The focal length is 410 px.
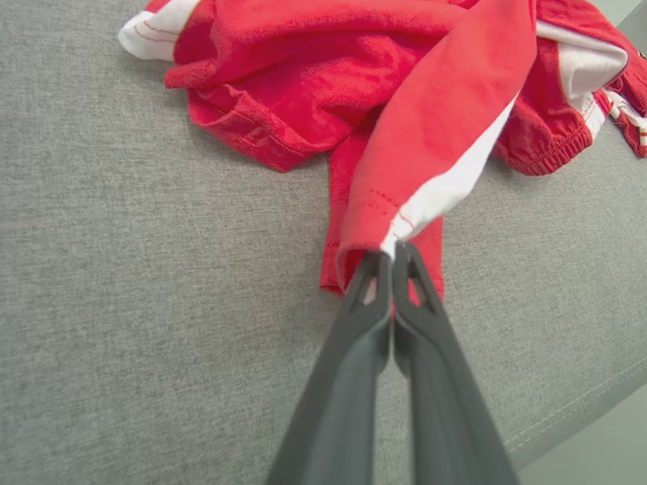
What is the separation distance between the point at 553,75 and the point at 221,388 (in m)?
0.213

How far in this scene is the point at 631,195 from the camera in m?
0.307

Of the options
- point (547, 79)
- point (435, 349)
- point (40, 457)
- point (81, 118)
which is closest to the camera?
point (435, 349)

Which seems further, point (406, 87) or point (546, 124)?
point (546, 124)

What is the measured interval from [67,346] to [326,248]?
3.73 inches

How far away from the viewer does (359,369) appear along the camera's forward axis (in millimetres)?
66

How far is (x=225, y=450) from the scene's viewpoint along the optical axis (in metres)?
0.140

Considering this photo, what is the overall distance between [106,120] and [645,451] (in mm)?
873

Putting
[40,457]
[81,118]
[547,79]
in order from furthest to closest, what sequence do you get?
[547,79]
[81,118]
[40,457]

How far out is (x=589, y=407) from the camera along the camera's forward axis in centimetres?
22.1

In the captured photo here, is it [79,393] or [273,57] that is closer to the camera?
[79,393]

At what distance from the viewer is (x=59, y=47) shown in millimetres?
172

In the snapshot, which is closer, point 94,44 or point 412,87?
point 412,87

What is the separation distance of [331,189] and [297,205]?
19 millimetres

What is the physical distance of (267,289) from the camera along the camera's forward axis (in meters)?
0.161

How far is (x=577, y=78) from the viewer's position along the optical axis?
194mm

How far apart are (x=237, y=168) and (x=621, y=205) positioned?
0.983 ft

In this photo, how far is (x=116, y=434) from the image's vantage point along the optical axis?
0.131m

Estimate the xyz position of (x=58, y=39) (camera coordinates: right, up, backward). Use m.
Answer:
(-0.108, 0.083, -0.173)

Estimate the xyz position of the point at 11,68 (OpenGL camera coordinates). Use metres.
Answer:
(-0.117, 0.065, -0.161)

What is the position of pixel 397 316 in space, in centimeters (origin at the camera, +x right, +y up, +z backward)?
(1.4, -1.4, -7.7)

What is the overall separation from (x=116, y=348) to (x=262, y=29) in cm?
12.3

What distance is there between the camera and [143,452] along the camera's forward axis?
0.132m
